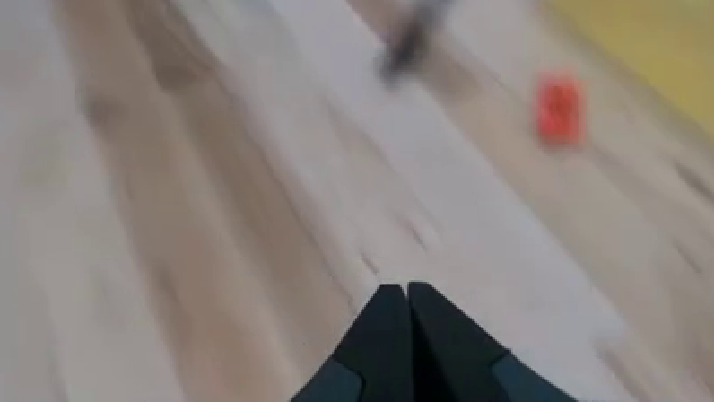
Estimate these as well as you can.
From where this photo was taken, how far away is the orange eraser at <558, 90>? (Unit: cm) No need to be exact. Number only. 32
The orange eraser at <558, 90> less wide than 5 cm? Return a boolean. true
